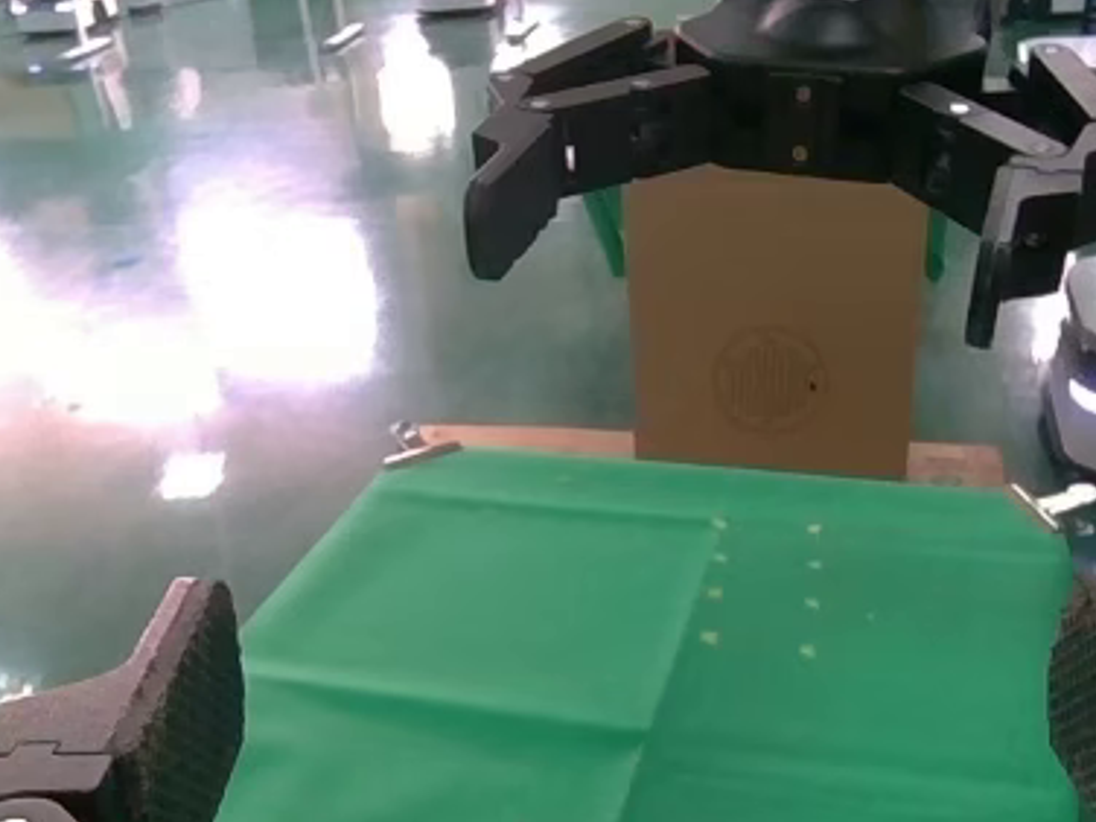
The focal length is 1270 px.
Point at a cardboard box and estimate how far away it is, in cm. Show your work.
Pixel: (779, 263)
Endpoints: (629, 308), (920, 333)
Size in pixels = sqrt((920 - 629)^2 + (333 - 308)^2) = 292 px
Real size: about 38.4 cm
Depth = focal length * real size / size in pixels = 1270 * 38.4 / 292 = 167.0 cm
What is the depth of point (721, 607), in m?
0.91
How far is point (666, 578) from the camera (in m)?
0.94
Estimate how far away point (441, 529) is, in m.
1.00
